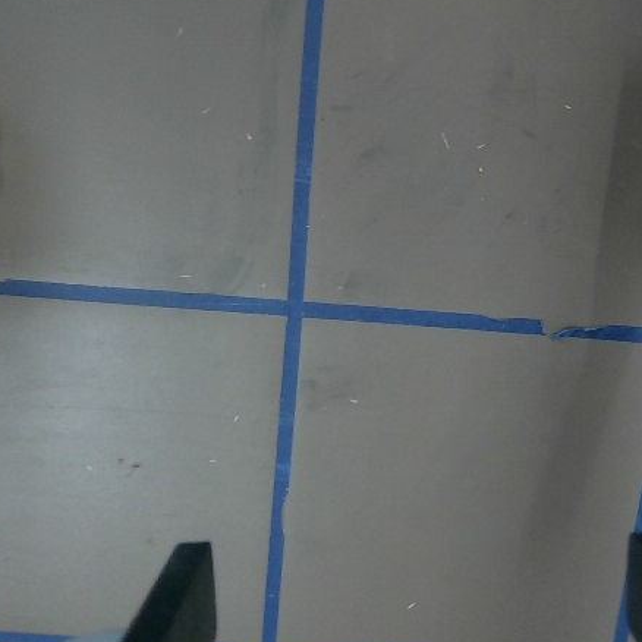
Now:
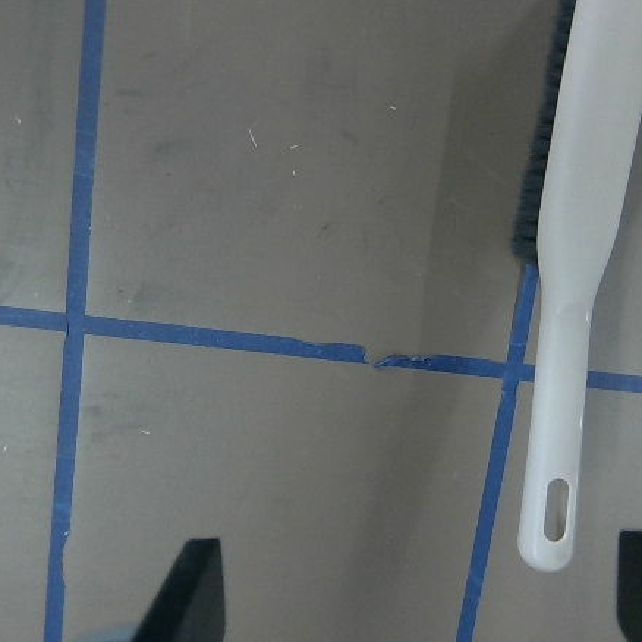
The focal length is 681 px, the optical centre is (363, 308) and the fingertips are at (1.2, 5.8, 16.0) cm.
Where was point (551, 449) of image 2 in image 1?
out of view
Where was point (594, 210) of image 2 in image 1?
out of view
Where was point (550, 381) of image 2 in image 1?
out of view
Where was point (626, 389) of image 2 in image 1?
out of view
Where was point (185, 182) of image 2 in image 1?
[387, 182]
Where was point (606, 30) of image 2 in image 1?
out of view
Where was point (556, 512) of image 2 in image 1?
out of view
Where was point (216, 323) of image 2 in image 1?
[413, 304]
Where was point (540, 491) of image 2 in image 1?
out of view
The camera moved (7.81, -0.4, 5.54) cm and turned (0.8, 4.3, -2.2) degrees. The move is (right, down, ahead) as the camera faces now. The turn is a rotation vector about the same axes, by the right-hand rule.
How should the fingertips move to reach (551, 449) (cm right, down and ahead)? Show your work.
In image 1: out of view, so can't triangulate
Estimated depth ≈ 30.7 cm
Right of the camera = (x − centre x) × depth / focal length = (551 − 363) × 30.7 / 681 = 8.5 cm
Down from the camera = (y − centre y) × depth / focal length = (449 − 308) × 30.7 / 681 = 6.4 cm
From the fingertips = (right, down, depth) − fingertips = (8.5, 6.4, 30.7) − (1.2, 5.8, 16.0) = (7.3, 0.6, 14.7) cm
Would the fingertips close on that exact spot? no
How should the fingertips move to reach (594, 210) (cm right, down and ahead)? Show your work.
In image 1: out of view, so can't triangulate
Estimated depth ≈ 31.2 cm
Right of the camera = (x − centre x) × depth / focal length = (594 − 363) × 31.2 / 681 = 10.6 cm
Down from the camera = (y − centre y) × depth / focal length = (210 − 308) × 31.2 / 681 = -4.5 cm
From the fingertips = (right, down, depth) − fingertips = (10.6, -4.5, 31.2) − (1.2, 5.8, 16.0) = (9.4, -10.3, 15.2) cm
Would the fingertips close on that exact spot? no
